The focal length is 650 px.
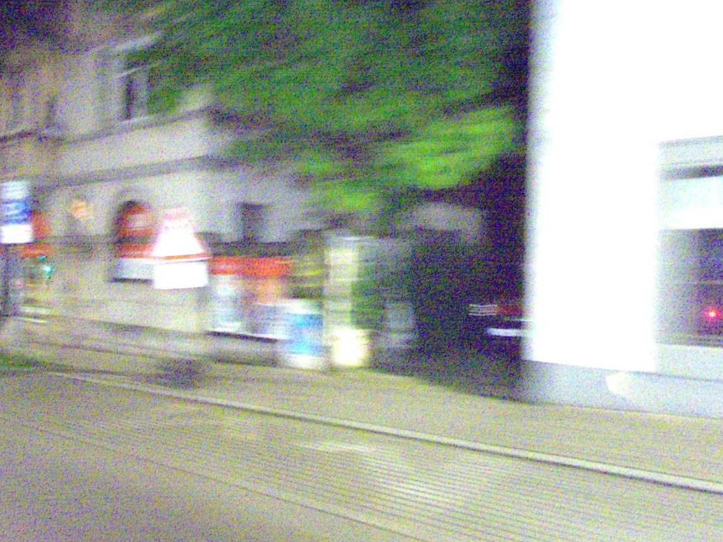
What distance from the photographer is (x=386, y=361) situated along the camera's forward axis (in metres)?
10.9

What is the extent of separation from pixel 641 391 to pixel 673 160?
7.65 feet

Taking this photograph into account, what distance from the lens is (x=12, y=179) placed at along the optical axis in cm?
1386

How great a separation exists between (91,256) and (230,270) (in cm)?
416

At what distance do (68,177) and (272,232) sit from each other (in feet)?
16.2

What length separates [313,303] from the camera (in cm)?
980

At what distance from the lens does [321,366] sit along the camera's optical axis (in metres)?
9.98

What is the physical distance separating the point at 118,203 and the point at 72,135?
2.37 metres

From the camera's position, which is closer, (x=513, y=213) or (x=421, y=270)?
(x=421, y=270)

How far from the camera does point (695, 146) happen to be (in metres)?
7.02

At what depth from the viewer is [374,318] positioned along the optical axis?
33.2 ft

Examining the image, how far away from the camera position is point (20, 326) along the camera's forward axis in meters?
14.9

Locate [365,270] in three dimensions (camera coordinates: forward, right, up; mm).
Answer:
(10132, 45, 16)

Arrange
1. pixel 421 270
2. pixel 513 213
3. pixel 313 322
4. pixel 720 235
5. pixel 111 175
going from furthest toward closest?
pixel 513 213 > pixel 111 175 > pixel 421 270 > pixel 313 322 > pixel 720 235

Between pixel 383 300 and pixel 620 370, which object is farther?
pixel 383 300

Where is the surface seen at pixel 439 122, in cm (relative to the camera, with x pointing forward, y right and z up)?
(851, 96, 184)

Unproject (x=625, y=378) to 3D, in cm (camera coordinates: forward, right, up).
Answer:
(733, 275, -110)

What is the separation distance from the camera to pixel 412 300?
1122 cm

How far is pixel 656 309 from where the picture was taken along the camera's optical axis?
722cm

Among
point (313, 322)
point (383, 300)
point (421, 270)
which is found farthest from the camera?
point (421, 270)

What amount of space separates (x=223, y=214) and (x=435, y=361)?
14.8 feet

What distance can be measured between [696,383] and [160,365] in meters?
7.83

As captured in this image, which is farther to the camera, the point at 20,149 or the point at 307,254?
the point at 20,149
